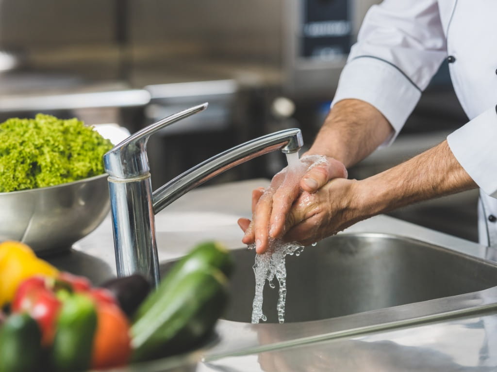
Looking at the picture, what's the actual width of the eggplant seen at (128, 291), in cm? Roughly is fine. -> 6 cm
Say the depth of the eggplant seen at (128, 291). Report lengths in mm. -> 1199 mm
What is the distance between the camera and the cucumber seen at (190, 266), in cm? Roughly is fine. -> 118 cm
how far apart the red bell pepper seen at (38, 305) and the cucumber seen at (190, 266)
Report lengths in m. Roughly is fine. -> 0.19 m
